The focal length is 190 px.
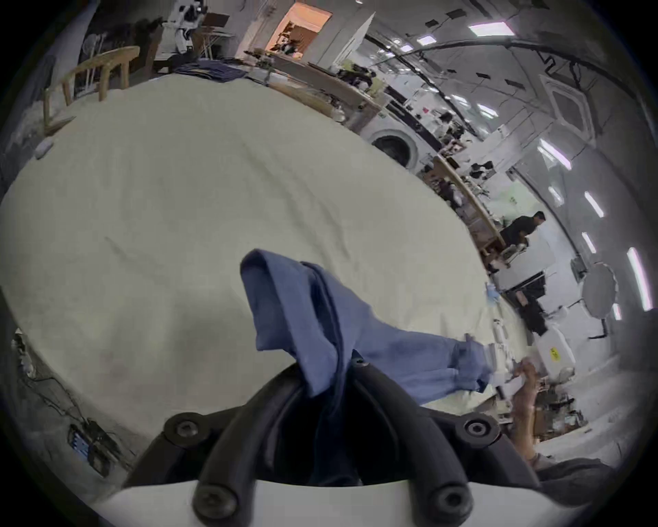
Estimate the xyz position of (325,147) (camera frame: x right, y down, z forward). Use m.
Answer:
(-0.011, -0.357, 0.531)

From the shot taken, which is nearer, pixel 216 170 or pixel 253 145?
pixel 216 170

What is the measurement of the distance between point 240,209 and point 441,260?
0.600 metres

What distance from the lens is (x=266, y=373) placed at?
0.178 metres

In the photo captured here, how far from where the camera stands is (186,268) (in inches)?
7.17

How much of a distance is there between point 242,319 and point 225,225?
126 mm

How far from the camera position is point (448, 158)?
3756mm

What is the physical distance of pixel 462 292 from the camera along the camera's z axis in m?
0.573

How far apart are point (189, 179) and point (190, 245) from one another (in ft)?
0.397

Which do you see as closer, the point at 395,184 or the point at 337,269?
the point at 337,269

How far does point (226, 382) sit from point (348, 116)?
1803mm

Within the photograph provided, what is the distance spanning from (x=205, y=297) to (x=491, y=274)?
492.5 cm

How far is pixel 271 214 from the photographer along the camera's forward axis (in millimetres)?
285

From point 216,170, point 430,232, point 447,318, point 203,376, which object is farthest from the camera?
point 430,232

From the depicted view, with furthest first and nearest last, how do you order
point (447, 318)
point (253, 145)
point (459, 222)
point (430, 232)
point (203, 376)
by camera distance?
point (459, 222) > point (430, 232) > point (447, 318) > point (253, 145) > point (203, 376)

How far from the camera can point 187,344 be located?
0.147 m

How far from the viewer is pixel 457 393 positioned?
1.066ft

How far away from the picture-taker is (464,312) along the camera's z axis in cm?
51.2

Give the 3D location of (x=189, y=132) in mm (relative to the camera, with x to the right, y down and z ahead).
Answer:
(-280, -264, 266)

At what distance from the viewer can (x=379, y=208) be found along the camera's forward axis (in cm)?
50.0

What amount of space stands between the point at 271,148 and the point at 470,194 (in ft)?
6.102

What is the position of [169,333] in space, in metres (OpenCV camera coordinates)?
(-0.155, 0.067, 0.140)

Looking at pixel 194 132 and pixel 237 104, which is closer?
pixel 194 132
